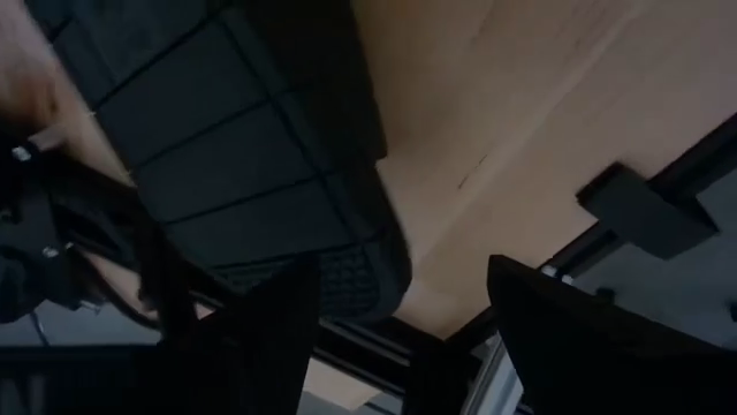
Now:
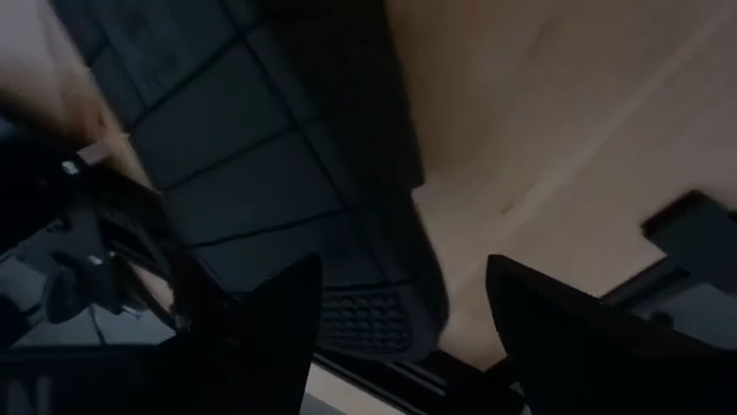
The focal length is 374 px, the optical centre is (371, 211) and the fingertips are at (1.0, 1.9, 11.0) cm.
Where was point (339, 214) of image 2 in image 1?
[310, 181]
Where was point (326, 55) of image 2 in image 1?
[298, 38]
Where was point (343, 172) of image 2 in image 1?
[316, 142]
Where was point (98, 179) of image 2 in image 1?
[52, 166]
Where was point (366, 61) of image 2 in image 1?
[334, 44]
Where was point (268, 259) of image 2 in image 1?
[243, 232]
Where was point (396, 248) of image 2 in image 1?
[365, 211]
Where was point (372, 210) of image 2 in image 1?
[343, 176]
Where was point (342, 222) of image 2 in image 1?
[313, 187]
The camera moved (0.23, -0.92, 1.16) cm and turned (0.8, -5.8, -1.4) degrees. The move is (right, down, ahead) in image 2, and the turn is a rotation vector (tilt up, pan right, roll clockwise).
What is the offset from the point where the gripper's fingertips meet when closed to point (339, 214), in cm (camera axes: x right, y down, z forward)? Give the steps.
Match in image 1: (310, 181)
Lens distortion: small
With the camera's turn undone = (310, 181) rotated by (-0.8, 5.8, 1.4) degrees = (349, 186)
Disparity in y = 186 - 214 = -28 px
Pixels from centre = 186 - 211 = -25 px
Depth = (focal length * move down - pixels from centre * move ahead) / disparity = (374 * (-0.92) - (-25) * 1.16) / (-28) = (-344.08 - (-29)) / (-28) = -315.08 / (-28) = 11.3 cm
Right of the camera = (x - centre x) * depth / focal length = (339 - 371) * 11.3 / 374 = -1.0 cm
Down from the camera = (y - centre y) * depth / focal length = (214 - 211) * 11.3 / 374 = 0.1 cm
From the fingertips = (right, down, depth) - fingertips = (-1.0, 0.1, 11.3) - (1.0, 1.9, 11.0) = (-2.0, -1.8, 0.3) cm
Between the fingers? maybe
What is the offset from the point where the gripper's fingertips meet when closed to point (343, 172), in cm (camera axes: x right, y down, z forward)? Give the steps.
Match in image 1: (316, 142)
Lens distortion: small
With the camera's turn undone = (316, 142) rotated by (-0.8, 5.8, 1.4) degrees = (356, 147)
Disparity in y = 147 - 172 = -25 px
Pixels from centre = 147 - 211 = -64 px
Depth = (focal length * move down - pixels from centre * move ahead) / disparity = (374 * (-0.92) - (-64) * 1.16) / (-25) = (-344.08 - (-74.24)) / (-25) = -269.84 / (-25) = 10.8 cm
Right of the camera = (x - centre x) * depth / focal length = (343 - 371) * 10.8 / 374 = -0.8 cm
Down from the camera = (y - centre y) * depth / focal length = (172 - 211) * 10.8 / 374 = -1.1 cm
From the fingertips = (right, down, depth) - fingertips = (-0.8, -1.1, 10.8) - (1.0, 1.9, 11.0) = (-1.8, -3.0, -0.2) cm
Between the fingers? no
